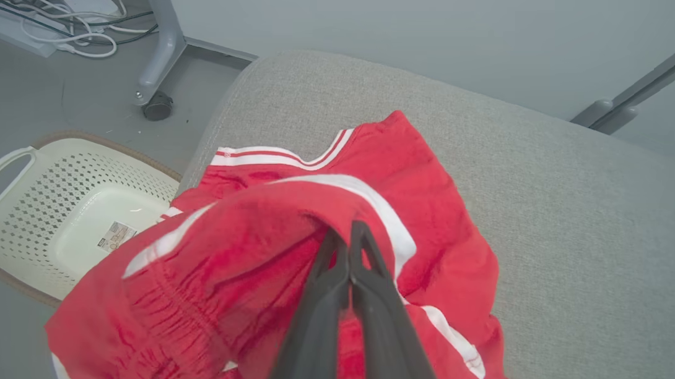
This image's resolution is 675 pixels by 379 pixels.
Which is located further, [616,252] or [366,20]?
[366,20]

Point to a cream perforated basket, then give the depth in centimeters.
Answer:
(35, 212), 52.5 centimeters

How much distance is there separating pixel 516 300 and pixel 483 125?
0.19 meters

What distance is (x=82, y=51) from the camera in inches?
30.11

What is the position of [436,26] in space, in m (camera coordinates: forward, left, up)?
(0.542, -0.178, 0.292)

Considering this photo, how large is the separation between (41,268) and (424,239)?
0.63 metres

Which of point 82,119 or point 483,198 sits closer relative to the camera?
point 483,198

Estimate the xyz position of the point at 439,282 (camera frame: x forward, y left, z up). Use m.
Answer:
(0.199, -0.070, -0.064)

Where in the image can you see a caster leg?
[158, 104]

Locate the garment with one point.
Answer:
[233, 261]

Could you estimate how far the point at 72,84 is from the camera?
0.72 meters

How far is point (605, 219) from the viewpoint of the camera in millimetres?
291

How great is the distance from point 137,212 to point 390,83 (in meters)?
0.56

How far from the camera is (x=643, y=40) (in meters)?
0.47

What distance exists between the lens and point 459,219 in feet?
0.71

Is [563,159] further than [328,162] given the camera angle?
Yes

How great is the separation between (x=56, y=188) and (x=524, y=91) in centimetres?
91.5

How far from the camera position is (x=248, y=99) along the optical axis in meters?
0.33

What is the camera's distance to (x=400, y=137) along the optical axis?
10.57 inches

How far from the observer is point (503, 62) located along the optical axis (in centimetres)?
56.7
